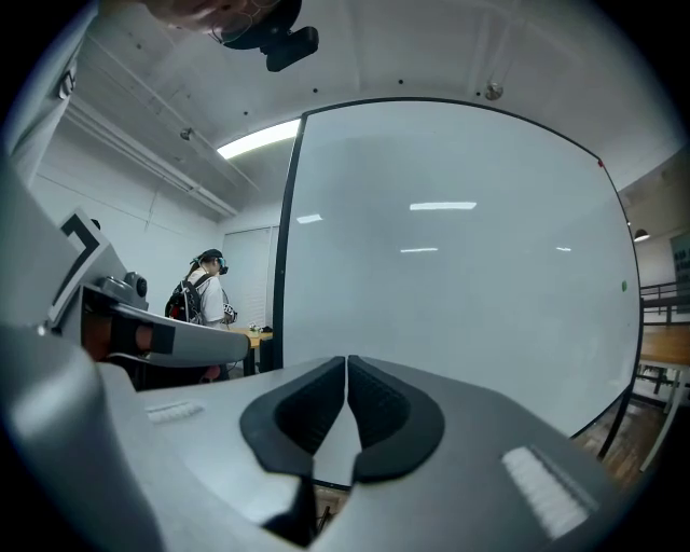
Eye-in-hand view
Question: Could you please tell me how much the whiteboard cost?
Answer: I'm sorry, but I can't tell the whiteboard's price from the photo.

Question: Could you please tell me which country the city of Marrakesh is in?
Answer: Morocco

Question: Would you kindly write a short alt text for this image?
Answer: Wide-angle gripper view of a blank whiteboard in a bright indoor workspace.

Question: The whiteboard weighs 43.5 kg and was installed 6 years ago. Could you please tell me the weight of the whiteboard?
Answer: The whiteboard weighs 43.5 kg.

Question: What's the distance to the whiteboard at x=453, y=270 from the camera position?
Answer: 8.3 inches

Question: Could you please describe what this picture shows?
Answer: A fisheye view over a grey gripper with black jaws shows a large blank whiteboard in a white-walled room, with a person wearing a headset and a backpack standing off to the left.

